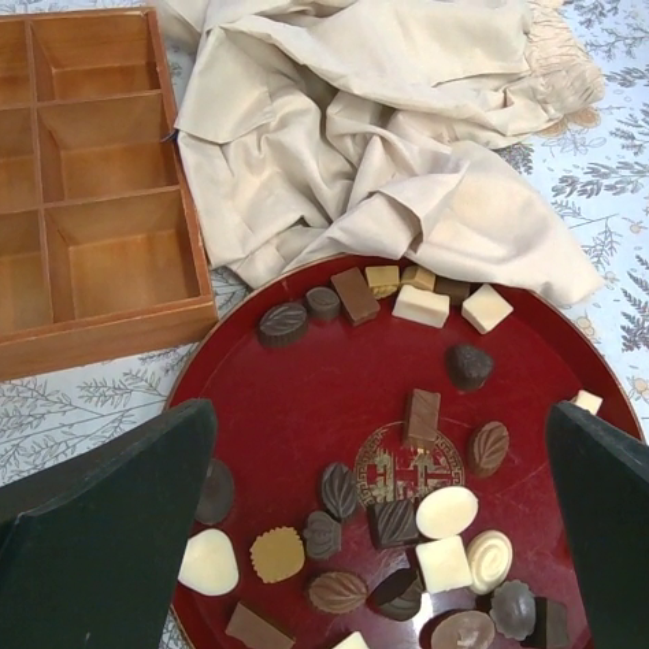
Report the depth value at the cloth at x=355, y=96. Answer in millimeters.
433 millimeters or so.
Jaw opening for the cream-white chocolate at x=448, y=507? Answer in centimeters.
3 centimeters
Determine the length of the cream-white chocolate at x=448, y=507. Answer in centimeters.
Around 4 centimeters long.
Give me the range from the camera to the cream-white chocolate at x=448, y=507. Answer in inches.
Around 14 inches.
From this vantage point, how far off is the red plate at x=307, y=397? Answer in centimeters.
37 centimeters from the camera.
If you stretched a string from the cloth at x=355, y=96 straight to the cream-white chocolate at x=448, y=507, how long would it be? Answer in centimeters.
About 30 centimeters apart.
